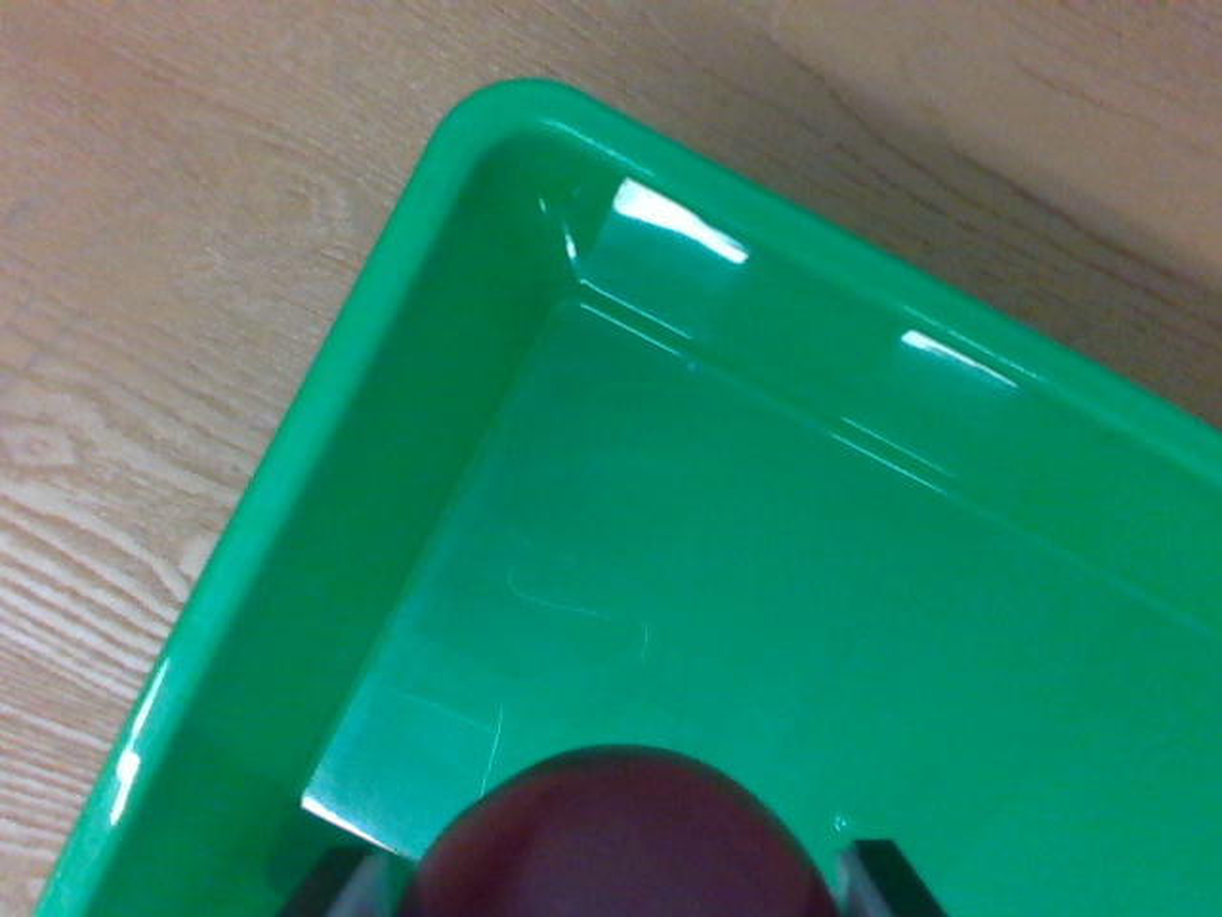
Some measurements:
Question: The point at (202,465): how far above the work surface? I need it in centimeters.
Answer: about 0.0 cm

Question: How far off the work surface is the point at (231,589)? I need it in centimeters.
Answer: about 13.2 cm

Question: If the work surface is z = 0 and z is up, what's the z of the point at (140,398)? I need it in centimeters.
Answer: about 0.0 cm

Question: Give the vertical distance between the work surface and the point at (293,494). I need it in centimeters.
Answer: about 13.1 cm

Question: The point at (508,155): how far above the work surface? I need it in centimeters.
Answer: about 12.5 cm

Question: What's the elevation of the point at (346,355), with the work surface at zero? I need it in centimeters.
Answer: about 13.2 cm

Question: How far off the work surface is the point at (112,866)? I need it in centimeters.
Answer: about 12.6 cm

